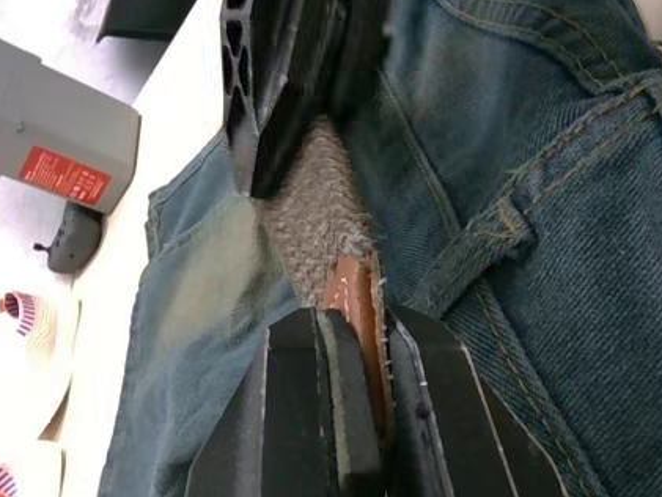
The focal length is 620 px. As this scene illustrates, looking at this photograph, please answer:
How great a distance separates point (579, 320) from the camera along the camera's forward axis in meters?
0.14

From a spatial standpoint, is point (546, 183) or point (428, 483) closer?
point (428, 483)

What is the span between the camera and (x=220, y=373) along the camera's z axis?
0.980 ft

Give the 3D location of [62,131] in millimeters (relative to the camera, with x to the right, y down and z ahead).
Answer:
(-265, -115, 613)

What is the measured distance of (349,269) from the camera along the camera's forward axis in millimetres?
99

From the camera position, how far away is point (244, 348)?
0.29m

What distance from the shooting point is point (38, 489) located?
48.0 cm

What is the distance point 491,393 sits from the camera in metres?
0.07

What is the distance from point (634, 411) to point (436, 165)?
11.8 centimetres

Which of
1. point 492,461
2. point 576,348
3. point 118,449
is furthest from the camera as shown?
point 118,449

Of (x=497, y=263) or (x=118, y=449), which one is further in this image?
(x=118, y=449)

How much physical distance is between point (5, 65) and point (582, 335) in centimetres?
64.5

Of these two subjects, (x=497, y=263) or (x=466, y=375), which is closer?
(x=466, y=375)

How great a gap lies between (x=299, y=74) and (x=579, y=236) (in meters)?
0.08

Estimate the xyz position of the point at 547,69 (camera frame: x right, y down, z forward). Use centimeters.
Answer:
(6.6, -5.4, 19.1)

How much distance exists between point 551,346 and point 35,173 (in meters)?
0.60

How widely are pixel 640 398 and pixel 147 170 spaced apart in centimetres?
54.5

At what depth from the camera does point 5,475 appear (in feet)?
1.66

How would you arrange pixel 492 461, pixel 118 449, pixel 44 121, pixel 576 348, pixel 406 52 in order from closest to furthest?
pixel 492 461 < pixel 576 348 < pixel 406 52 < pixel 118 449 < pixel 44 121

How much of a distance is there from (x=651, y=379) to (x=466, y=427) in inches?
3.24

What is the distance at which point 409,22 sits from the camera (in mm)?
272

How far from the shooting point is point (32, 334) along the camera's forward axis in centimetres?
60.1

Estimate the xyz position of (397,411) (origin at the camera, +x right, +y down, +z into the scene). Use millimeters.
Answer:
(8, 20, 73)
